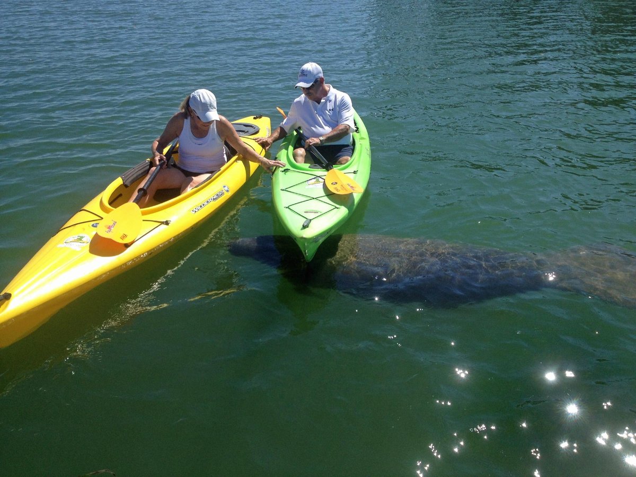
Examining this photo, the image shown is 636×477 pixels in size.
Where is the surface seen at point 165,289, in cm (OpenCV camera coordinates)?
(-163, 55, 527)

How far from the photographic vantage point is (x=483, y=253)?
5656 mm

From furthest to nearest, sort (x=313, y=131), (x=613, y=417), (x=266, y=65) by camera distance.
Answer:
(x=266, y=65) → (x=313, y=131) → (x=613, y=417)

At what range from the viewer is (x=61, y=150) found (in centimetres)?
832

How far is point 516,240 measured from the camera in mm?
5961

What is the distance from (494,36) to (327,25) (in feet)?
18.5

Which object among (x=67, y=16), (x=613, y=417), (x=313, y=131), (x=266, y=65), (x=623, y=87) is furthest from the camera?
(x=67, y=16)

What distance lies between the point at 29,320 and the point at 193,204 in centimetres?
225

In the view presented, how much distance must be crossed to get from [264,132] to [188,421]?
552cm

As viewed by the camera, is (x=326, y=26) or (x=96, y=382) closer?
(x=96, y=382)

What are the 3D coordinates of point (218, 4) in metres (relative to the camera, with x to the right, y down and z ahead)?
(-3.95, -9.31, 19.55)

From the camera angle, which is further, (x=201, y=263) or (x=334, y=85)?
(x=334, y=85)

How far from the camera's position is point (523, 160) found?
306 inches

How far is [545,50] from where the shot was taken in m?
13.0

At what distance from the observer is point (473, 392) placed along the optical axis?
394 centimetres

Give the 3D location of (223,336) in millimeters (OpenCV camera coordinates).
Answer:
(-883, 917, 4586)

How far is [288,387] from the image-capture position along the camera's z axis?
4012 millimetres

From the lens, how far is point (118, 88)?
1096cm

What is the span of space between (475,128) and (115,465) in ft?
25.8

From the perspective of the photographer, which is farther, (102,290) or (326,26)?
(326,26)

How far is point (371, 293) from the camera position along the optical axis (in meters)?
5.08

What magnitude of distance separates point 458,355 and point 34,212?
5.74 metres

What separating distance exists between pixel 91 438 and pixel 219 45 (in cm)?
1285
